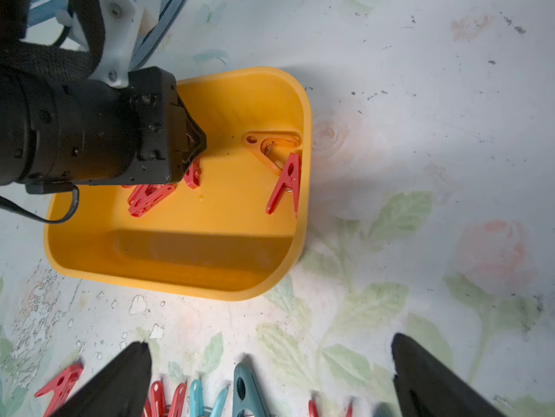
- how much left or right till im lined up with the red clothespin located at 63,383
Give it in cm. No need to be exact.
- Left by 21 centimeters
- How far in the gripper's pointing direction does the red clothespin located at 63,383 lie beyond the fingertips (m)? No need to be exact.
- 0.09 meters
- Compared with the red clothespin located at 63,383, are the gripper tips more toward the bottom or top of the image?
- Top
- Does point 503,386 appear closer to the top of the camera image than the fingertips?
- No
